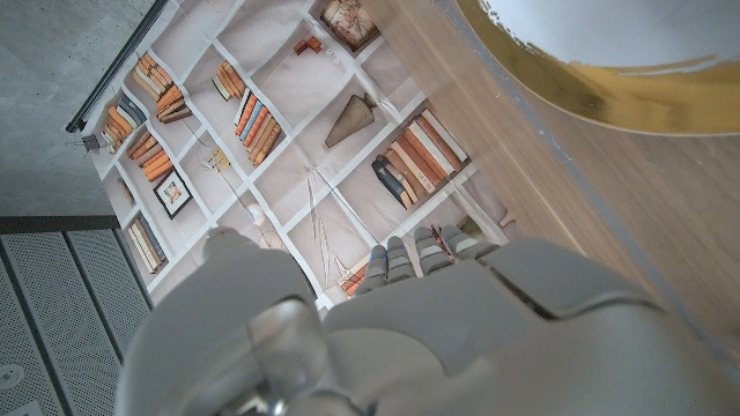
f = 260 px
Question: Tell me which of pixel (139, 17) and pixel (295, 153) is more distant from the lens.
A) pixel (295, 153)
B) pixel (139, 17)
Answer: B) pixel (139, 17)

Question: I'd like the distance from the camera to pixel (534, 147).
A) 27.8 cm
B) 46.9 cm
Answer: A) 27.8 cm

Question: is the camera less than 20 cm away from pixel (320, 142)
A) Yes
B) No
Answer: B) No

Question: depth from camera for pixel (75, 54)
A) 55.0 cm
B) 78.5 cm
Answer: B) 78.5 cm

